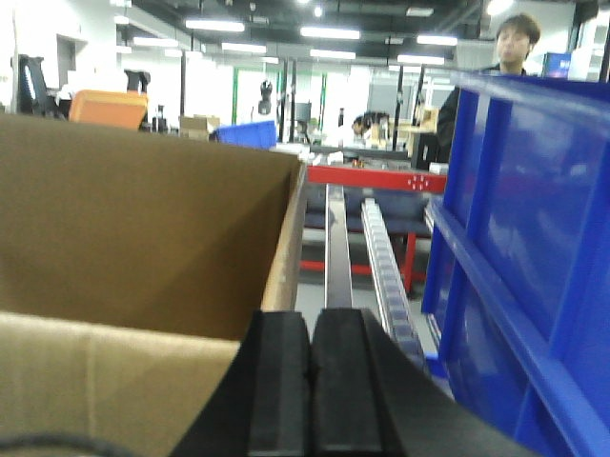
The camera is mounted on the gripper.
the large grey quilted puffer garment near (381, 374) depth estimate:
not found
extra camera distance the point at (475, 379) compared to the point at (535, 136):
10 centimetres
